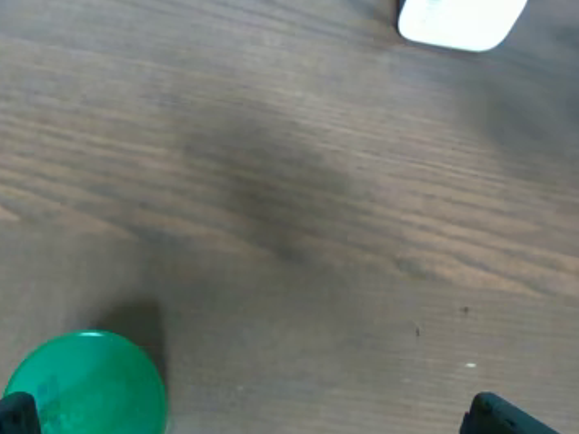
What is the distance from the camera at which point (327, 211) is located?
359mm

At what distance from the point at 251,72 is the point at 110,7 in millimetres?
120

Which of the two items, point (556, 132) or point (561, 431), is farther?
point (556, 132)

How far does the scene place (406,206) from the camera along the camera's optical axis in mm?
374

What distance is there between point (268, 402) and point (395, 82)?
0.853 ft

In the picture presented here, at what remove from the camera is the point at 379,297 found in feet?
1.115

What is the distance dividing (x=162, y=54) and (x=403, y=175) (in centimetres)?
19.6

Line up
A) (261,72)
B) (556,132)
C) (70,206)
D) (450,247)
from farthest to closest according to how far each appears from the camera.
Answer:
(556,132) > (261,72) > (450,247) > (70,206)

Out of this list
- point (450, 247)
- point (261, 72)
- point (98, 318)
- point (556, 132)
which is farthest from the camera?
point (556, 132)

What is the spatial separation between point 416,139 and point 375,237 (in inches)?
3.53

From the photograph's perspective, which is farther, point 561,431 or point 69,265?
point 561,431

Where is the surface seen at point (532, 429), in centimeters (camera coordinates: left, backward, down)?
(-3.6, -7.9, 3.1)

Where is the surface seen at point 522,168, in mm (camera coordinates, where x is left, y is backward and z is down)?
(-172, -409, -35)

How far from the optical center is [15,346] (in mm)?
281

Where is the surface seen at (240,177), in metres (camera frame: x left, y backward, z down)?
(0.033, -0.356, -0.027)

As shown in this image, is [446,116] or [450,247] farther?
[446,116]

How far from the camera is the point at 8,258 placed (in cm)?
30.0

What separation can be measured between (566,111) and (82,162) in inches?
14.75

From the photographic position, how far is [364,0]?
0.453 m

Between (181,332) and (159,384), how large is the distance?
0.299 ft

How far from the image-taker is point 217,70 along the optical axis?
391 millimetres

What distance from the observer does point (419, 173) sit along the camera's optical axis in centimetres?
38.8

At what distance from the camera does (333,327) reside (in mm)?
325
